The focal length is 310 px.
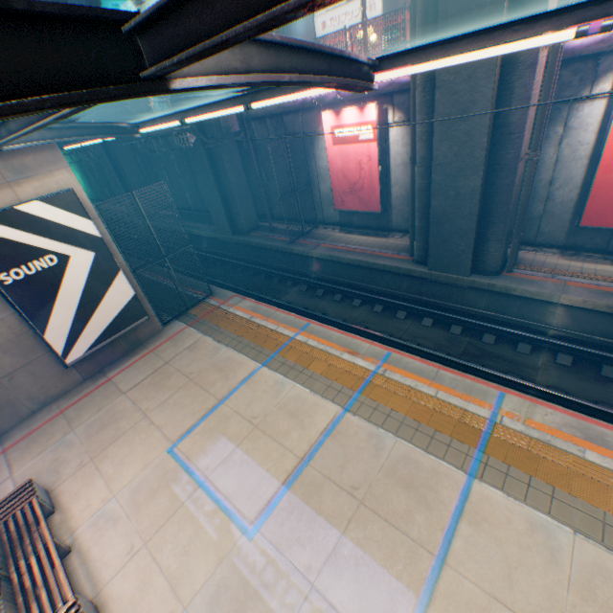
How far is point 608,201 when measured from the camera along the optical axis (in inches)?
364

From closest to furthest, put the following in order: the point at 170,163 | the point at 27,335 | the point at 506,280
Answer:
the point at 27,335 < the point at 506,280 < the point at 170,163

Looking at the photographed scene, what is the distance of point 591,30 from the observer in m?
8.05

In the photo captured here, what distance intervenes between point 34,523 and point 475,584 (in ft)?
26.3

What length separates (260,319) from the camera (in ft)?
37.5

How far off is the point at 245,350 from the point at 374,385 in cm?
441

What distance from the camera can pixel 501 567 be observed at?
186 inches

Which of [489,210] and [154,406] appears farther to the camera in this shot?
[489,210]

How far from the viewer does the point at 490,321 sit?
36.3ft

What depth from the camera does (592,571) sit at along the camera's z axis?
14.8 ft

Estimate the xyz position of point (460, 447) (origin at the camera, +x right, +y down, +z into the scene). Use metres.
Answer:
(3.17, 2.91, 6.31)

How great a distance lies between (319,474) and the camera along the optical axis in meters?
6.37

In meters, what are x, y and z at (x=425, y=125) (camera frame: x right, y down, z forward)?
(3.78, -5.72, 9.71)

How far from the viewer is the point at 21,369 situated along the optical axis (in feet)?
29.4

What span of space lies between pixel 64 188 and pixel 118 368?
5.81 metres

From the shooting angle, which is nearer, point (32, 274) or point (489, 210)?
point (32, 274)

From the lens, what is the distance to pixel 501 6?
7090mm

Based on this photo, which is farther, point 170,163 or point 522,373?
point 170,163

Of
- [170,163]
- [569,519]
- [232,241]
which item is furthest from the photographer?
[170,163]

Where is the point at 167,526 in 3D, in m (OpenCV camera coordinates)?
(-2.77, 4.38, 6.10)

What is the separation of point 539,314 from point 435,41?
8.77 metres

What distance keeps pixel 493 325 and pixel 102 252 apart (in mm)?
12481

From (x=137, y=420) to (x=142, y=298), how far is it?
4.54 meters
